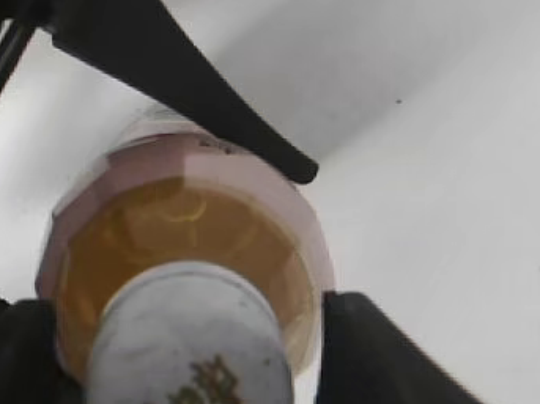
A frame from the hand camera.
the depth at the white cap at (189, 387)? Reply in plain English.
The white cap at (189, 387) sits 9.7 centimetres from the camera.
